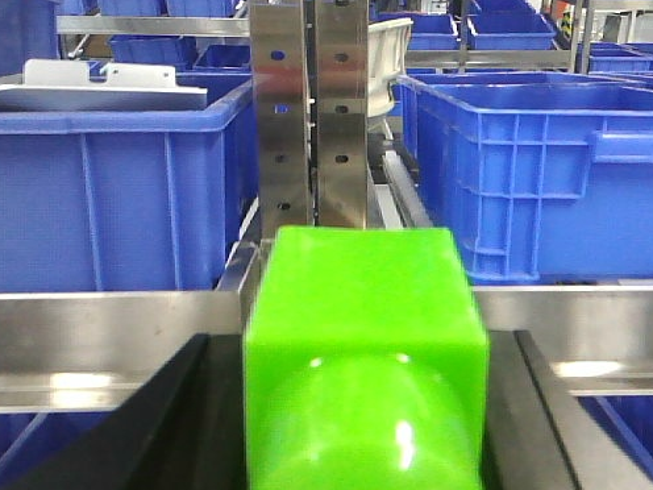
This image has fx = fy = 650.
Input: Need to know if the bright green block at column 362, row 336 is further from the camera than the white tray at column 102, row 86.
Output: No.
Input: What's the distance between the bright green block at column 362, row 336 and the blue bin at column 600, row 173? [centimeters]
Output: 53.1
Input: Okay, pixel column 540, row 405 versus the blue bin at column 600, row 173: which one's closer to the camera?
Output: pixel column 540, row 405
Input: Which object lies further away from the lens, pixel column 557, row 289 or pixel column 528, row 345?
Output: pixel column 557, row 289
